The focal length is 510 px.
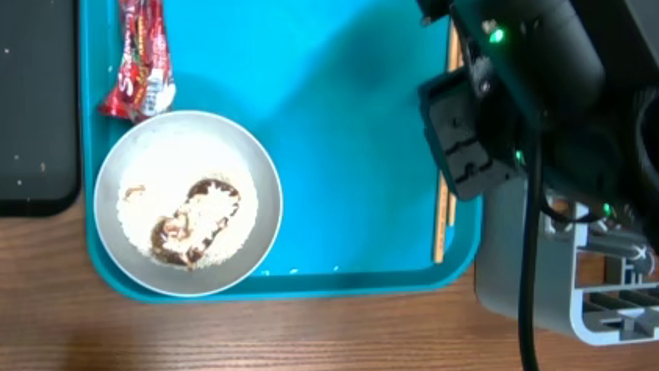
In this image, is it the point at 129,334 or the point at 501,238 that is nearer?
the point at 129,334

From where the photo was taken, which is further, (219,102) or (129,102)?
(219,102)

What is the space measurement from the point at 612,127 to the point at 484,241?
0.864 ft

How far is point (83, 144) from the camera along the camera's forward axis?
327mm

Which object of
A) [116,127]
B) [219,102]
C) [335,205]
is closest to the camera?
[116,127]

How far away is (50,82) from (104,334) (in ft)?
0.591

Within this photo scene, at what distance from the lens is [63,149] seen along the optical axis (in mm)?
335

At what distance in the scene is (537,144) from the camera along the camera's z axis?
22.6 centimetres

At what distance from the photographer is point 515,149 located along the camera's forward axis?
10.08 inches

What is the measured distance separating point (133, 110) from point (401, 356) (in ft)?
0.935

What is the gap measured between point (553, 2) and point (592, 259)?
368 millimetres

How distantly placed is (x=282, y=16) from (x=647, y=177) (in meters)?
0.278

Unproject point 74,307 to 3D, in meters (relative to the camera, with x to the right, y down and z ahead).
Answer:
(-0.182, 0.087, 0.341)

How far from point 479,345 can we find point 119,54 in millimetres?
370

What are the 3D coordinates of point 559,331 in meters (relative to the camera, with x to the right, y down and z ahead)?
(0.160, 0.103, 0.365)

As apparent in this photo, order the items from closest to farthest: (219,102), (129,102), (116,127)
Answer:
(129,102)
(116,127)
(219,102)

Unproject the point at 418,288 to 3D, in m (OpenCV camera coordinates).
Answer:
(0.070, 0.083, 0.409)

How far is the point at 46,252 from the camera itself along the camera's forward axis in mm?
335

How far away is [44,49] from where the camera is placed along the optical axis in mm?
331

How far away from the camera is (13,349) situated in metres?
0.329

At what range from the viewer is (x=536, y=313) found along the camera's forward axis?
1.247ft

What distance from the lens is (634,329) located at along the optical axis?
0.379 meters

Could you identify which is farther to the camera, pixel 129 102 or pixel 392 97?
pixel 392 97
